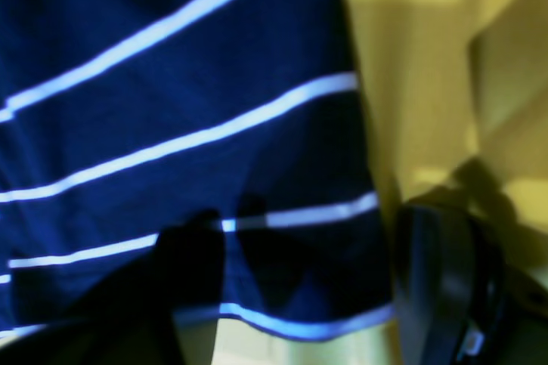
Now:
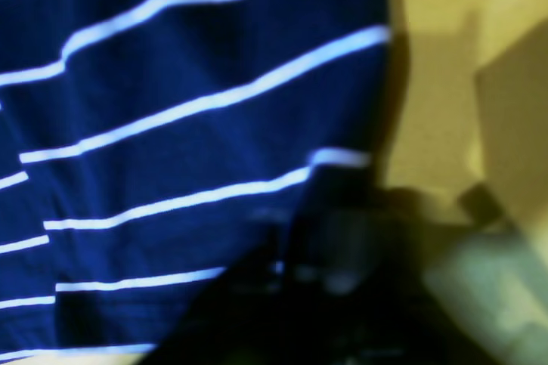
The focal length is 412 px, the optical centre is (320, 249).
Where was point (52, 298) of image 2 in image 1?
[8, 277]
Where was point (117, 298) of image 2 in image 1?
[74, 271]
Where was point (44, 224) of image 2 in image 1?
out of view
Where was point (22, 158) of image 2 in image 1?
out of view
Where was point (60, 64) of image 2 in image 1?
out of view
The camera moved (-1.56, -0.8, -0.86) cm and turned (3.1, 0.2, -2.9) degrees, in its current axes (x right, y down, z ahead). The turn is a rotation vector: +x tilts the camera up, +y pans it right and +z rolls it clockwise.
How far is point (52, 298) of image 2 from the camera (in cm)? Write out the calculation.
Match in image 1: (8, 277)
Lens distortion: small
Without the rotation = (8, 277) rotated by (-3.1, -0.2, 2.9) degrees = (3, 284)
Shift in x = 3 - 52 = -49 px
Pixels from centre = 3 - 320 = -317 px
Depth = (focal length · move right - pixels from centre · move ahead) / shift = (412 · (-1.56) - (-317) · (-0.86)) / (-49) = (-642.72 - 272.62) / (-49) = -915.34 / (-49) = 18.7 cm
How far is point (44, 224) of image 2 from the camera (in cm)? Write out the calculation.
Match in image 1: out of view, so can't triangulate
Depth ≈ 17.0 cm
